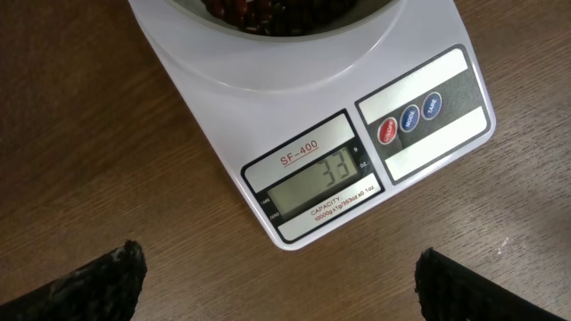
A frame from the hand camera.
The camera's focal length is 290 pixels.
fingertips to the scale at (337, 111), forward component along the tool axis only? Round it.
0.08 m
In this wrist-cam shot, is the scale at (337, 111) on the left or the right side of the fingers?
right
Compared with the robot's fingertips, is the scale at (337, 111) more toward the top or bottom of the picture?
top
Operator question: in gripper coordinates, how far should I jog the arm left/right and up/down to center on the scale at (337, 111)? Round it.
0.03 m right and 0.03 m up
